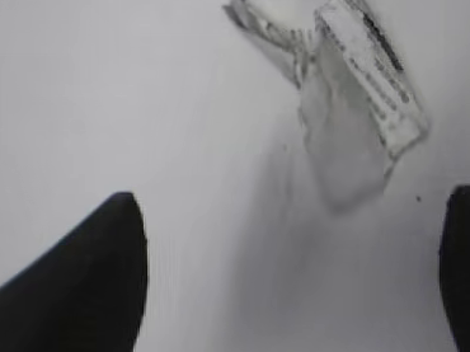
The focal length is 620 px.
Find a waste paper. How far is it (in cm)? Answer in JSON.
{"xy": [328, 83], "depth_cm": 17.5}
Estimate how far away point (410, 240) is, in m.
0.176
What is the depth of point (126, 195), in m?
0.115
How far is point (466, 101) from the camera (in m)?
0.177
